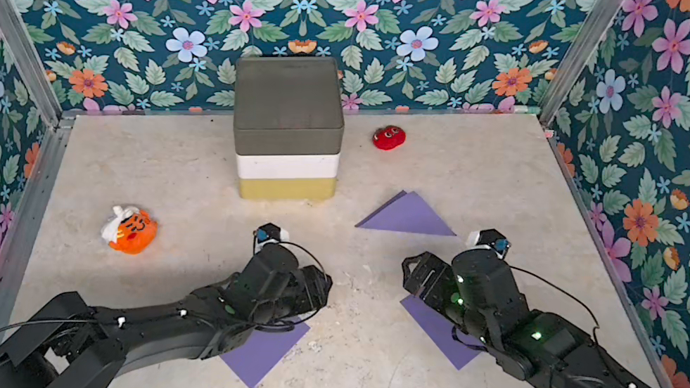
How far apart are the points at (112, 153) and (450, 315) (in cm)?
78.4
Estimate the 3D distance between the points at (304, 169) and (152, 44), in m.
0.43
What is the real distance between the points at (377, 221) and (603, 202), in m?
0.48
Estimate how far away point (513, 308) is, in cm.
62.6
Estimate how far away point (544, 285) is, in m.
0.74
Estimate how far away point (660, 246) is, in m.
0.91
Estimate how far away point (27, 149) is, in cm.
117.8
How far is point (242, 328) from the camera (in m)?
0.67
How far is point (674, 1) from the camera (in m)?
0.87
